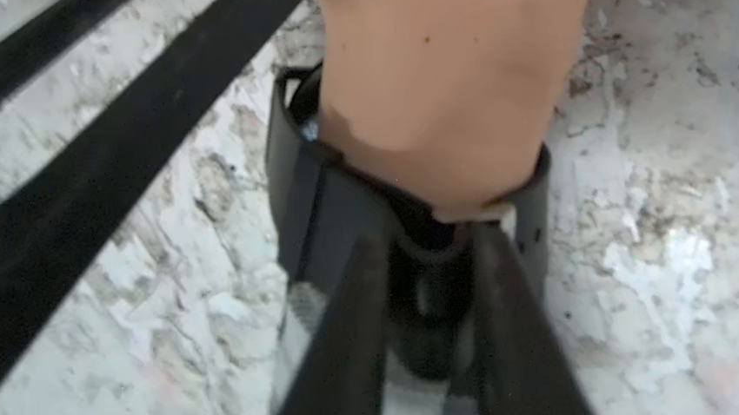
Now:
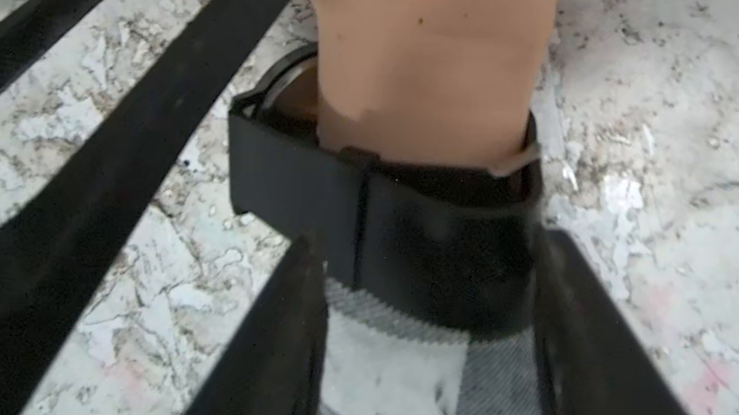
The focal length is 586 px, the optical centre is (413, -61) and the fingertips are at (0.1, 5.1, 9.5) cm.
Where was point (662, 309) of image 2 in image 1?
[730, 388]
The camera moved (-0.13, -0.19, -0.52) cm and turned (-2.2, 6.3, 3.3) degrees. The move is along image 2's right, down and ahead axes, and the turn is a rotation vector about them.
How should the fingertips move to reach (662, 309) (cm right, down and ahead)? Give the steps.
Same point in image 1: (730, 388)
Lens distortion: small
Without the rotation = (730, 388) rotated by (2.2, -6.3, -3.3) degrees = (666, 316)
Shift in y = 316 − 309 = 7 px, too small to triangulate
Depth by eye ≈ 15.1 cm
Right of the camera ≈ 6.4 cm
Down from the camera ≈ 8.9 cm
From the fingertips = (right, down, depth) − fingertips = (6.4, 8.9, 15.1) − (0.1, 5.1, 9.5) = (6.3, 3.8, 5.6) cm
Would closing now pinch that exact spot? no
